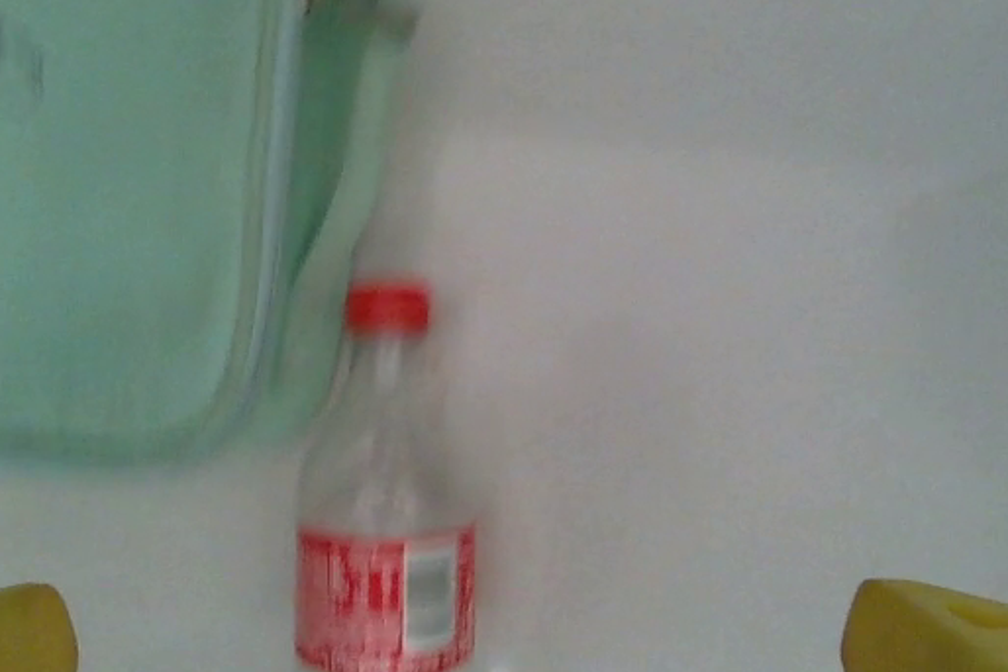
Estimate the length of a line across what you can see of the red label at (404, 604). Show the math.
Physical size ≈ 5.8 cm
Opposite edges: (297, 604), (473, 604)
Apparent size = 473 - 297 = 176 px
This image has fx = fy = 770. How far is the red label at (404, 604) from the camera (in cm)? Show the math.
Depth = focal length · physical size / apparent size = 770 · 5.8 / 176 = 25.4 cm
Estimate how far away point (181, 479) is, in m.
0.320
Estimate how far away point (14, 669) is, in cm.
8.3
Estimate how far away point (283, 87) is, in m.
0.219
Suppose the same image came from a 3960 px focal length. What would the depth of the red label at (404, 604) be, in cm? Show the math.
Depth = focal length · physical size / apparent size = 3960 · 5.8 / 176 = 130.5 cm
